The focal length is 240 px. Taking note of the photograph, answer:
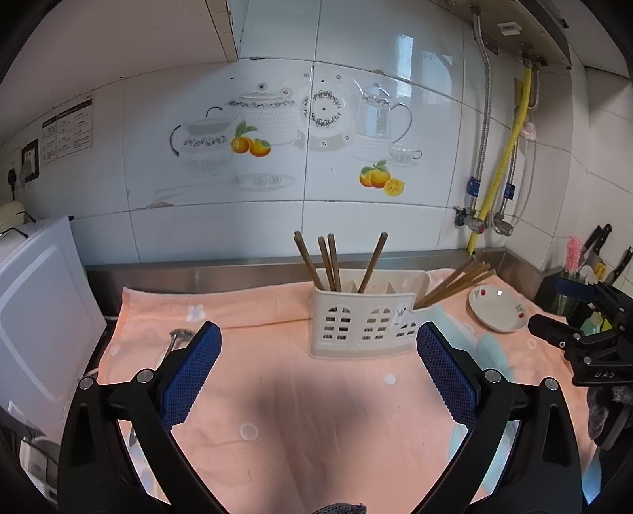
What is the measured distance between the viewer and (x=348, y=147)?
391 millimetres

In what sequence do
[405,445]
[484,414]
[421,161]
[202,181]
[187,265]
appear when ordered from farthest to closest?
1. [421,161]
2. [187,265]
3. [202,181]
4. [405,445]
5. [484,414]

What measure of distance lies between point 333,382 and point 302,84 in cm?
47.7

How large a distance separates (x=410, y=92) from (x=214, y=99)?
0.346 meters

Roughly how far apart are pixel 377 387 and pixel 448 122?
52.3 centimetres

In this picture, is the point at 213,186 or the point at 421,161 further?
the point at 421,161

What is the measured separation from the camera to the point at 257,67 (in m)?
0.292

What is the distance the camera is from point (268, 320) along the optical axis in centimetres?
43.8

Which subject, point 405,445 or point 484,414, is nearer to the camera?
point 484,414

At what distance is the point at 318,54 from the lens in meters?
0.300

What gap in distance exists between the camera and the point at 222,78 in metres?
0.286

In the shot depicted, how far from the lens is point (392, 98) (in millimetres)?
362

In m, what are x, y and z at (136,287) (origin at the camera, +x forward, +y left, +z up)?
(0.382, 0.363, -0.064)

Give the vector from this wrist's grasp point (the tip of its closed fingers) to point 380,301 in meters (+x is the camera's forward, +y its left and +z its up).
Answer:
(0.200, -0.086, -0.029)

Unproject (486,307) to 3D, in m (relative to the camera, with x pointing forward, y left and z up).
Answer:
(0.512, -0.431, -0.135)

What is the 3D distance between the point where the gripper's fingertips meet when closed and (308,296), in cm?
32.9

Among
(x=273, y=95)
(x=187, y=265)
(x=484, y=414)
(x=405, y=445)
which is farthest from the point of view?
(x=187, y=265)

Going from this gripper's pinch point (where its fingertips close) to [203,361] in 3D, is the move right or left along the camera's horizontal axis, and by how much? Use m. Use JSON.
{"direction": "left", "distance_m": 0.049}

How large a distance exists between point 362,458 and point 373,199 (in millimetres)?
431

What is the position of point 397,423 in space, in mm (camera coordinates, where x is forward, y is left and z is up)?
(276, -112, -241)

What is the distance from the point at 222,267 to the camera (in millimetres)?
413

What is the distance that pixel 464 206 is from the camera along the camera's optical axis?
20.02 inches

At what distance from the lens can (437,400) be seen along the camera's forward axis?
306mm

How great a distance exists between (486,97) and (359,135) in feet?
1.021

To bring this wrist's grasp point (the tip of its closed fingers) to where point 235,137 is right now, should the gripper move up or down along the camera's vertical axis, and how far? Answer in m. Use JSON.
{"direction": "up", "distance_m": 0.223}

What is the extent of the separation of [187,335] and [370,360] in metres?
0.317

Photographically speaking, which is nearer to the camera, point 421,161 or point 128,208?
point 128,208
